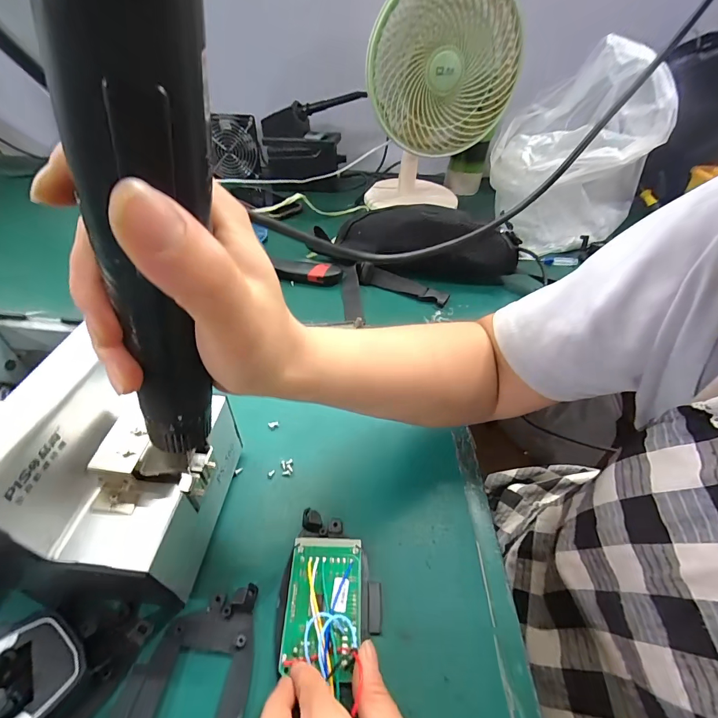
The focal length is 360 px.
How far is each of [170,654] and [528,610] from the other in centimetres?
31.3

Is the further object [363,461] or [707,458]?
[363,461]

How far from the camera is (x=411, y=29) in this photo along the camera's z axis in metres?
0.526

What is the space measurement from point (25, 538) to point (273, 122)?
0.792 meters

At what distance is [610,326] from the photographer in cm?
22.9

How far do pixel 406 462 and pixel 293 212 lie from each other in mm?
557

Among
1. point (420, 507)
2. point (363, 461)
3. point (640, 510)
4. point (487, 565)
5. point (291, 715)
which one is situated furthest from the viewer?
point (363, 461)

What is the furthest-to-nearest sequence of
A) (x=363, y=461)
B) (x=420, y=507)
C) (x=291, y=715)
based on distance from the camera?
(x=363, y=461) > (x=420, y=507) > (x=291, y=715)

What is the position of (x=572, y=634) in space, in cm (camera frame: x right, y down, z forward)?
(18.4, 23.8, 31.5)

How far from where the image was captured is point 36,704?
0.666 feet

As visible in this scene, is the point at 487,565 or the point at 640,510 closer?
the point at 640,510

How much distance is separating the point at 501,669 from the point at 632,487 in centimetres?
14.8

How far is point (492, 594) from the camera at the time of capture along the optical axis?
0.868ft

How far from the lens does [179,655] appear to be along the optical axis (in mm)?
230

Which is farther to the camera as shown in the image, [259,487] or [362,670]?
[259,487]

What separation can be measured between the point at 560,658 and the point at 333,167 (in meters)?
0.880

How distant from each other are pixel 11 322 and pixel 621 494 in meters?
0.434

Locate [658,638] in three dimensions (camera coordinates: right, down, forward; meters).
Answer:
(0.189, 0.176, 0.230)

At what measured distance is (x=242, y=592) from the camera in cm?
24.9

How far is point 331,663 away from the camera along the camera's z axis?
8.63 inches

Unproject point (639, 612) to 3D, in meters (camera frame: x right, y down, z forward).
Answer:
(0.188, 0.170, 0.244)

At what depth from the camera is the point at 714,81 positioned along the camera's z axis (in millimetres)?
602

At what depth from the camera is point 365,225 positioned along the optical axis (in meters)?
0.558
